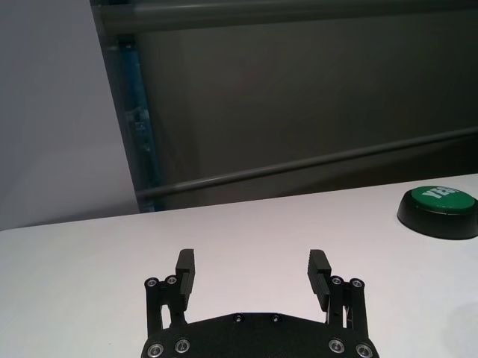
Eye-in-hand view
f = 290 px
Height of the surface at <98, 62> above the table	22.7 cm.
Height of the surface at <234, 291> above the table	0.0 cm.
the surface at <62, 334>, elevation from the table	0.0 cm.
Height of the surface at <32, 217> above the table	1.5 cm.
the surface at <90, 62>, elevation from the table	22.8 cm.
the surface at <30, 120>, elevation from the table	16.1 cm.
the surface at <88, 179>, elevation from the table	6.2 cm.
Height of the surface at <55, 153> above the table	11.0 cm.
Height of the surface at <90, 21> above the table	27.7 cm.
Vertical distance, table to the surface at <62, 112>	16.6 cm.
